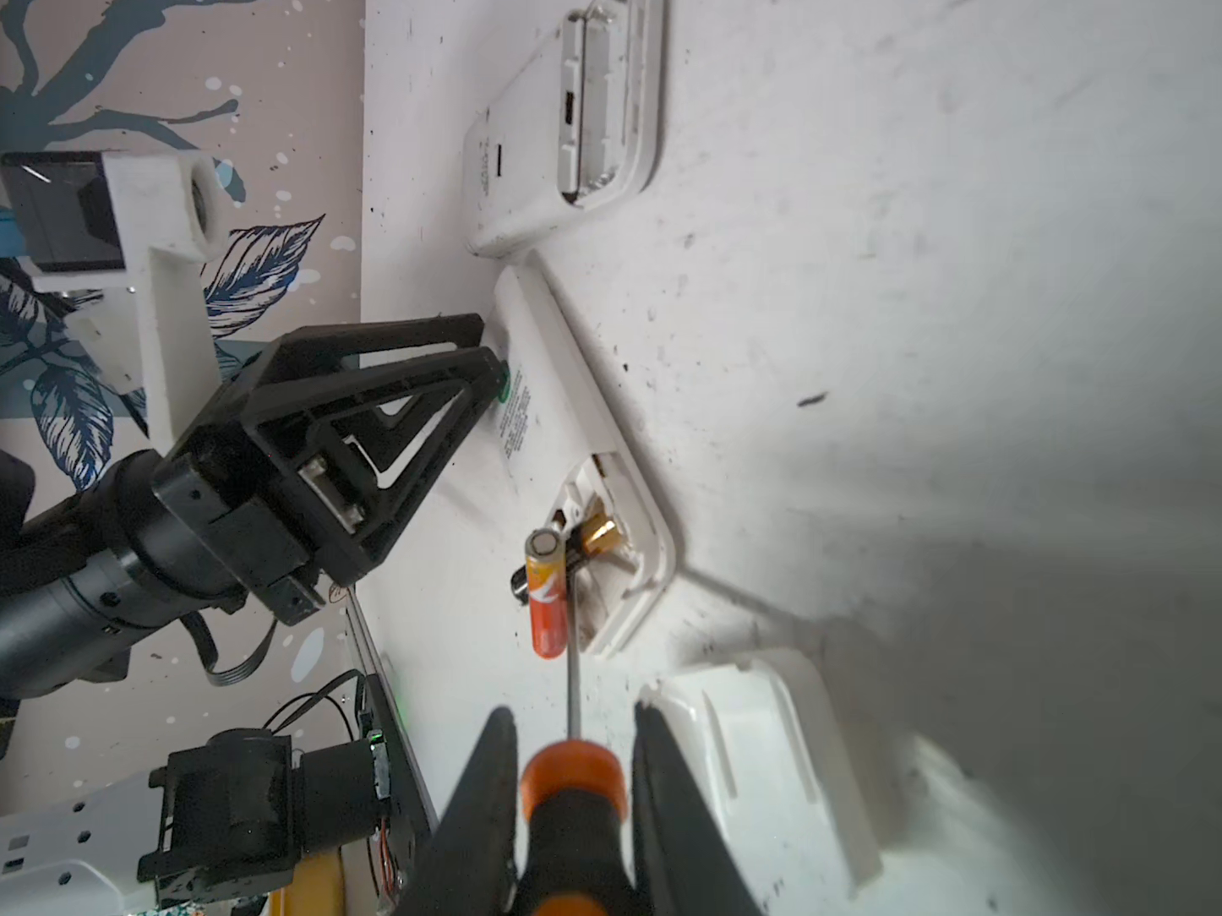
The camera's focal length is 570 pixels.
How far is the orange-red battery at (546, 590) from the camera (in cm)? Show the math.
Actual span: about 3.5 cm
Edges: (544, 528), (550, 658)
Span in the image = sqrt((550 - 544)^2 + (658 - 528)^2) = 130 px
Depth = focal length * actual span / span in the image = 570 * 3.5 / 130 = 15.3 cm
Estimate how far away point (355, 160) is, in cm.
68.4
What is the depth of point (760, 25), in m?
0.12
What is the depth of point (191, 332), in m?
0.19
